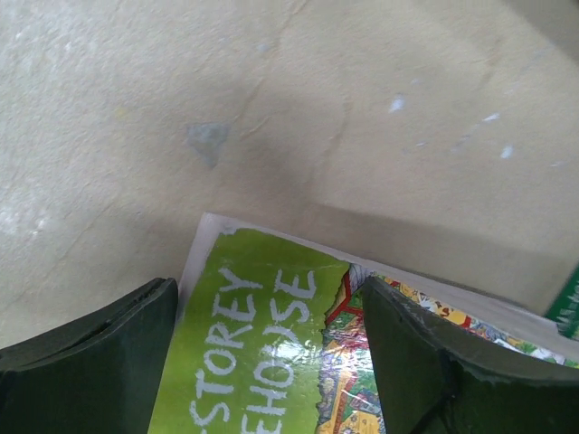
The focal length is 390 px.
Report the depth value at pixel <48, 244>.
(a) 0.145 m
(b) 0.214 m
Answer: a
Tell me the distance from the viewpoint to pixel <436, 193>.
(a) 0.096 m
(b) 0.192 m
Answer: b
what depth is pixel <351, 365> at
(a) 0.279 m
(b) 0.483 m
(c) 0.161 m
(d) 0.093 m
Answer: c
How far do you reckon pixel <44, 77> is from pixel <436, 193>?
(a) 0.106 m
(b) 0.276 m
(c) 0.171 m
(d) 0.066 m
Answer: c
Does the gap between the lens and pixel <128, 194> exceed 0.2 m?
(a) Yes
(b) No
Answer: b
